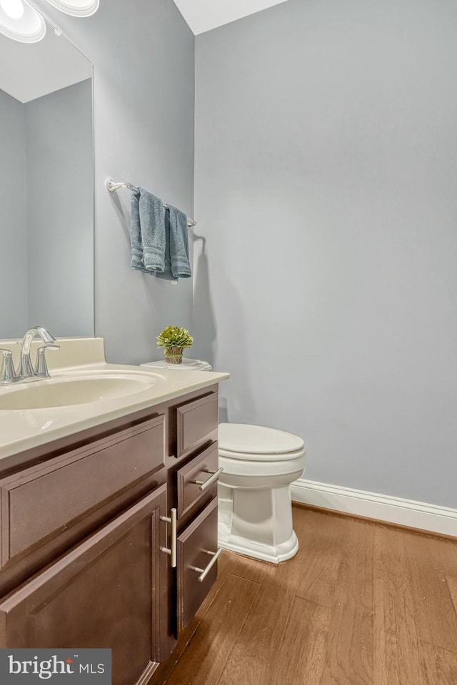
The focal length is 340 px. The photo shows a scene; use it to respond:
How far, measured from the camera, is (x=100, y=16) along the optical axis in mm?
1308

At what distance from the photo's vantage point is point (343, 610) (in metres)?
1.14

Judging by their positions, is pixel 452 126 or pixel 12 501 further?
pixel 452 126

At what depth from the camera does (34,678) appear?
1.70ft

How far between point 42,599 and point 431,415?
5.30 ft

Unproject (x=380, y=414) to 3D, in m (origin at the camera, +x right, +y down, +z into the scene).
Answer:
(0.74, 0.35, 1.66)

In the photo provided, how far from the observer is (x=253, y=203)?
1.85 meters

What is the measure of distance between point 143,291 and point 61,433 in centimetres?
115

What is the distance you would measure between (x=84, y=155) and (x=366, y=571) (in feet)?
6.27

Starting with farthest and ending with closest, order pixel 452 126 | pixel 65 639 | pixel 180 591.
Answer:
pixel 452 126 → pixel 180 591 → pixel 65 639

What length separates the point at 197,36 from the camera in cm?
197

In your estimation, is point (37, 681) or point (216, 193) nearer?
point (37, 681)

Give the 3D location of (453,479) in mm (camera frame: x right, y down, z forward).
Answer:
(1024, 622, 1551)

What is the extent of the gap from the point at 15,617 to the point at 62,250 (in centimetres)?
104

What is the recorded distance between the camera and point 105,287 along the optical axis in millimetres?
1378

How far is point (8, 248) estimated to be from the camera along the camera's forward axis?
3.40 ft

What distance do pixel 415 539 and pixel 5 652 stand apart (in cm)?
164

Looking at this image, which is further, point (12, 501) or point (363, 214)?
point (363, 214)

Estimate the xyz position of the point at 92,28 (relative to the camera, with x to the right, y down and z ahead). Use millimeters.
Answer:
(-507, -1171, 1271)

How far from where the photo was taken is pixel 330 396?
1.74 metres

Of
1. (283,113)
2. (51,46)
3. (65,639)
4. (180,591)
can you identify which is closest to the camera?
(65,639)

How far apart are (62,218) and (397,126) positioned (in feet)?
4.96

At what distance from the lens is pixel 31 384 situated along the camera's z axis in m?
0.90
